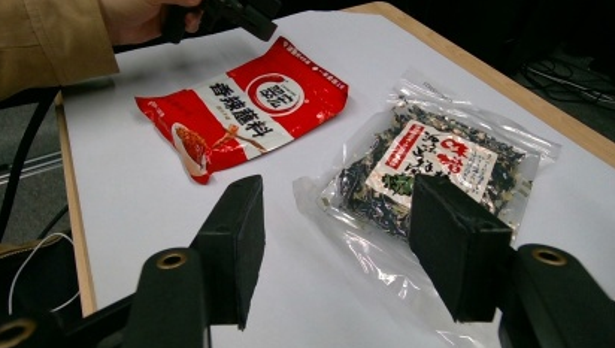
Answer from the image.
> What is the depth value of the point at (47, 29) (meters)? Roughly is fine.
The estimated depth of the point at (47, 29) from the camera is 0.33 m.
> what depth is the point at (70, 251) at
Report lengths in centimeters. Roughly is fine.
The z-distance from the camera to the point at (70, 251) is 37 cm.
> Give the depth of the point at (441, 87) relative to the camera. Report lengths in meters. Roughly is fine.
The point at (441, 87) sits 0.40 m from the camera.
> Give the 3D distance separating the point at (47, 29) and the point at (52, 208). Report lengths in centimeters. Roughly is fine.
The distance from the point at (47, 29) to the point at (52, 208) is 100 cm.
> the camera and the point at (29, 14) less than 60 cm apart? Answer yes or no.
Yes.
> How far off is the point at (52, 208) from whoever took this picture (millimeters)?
From the viewpoint of this photo, the point at (52, 208) is 1089 mm away.
